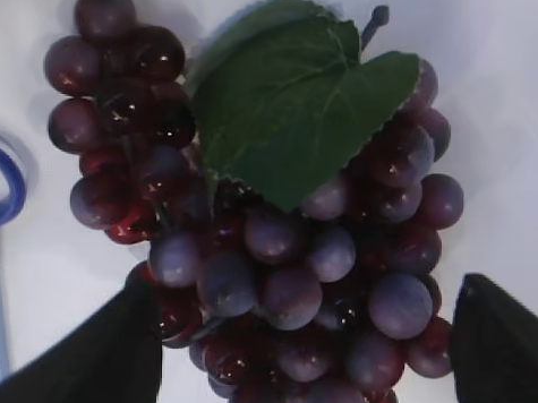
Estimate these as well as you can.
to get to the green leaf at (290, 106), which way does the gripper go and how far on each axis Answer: 0.003 m left, 0.030 m up, 0.038 m forward
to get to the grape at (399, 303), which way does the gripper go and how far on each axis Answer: 0.028 m right, 0.027 m down, 0.030 m forward
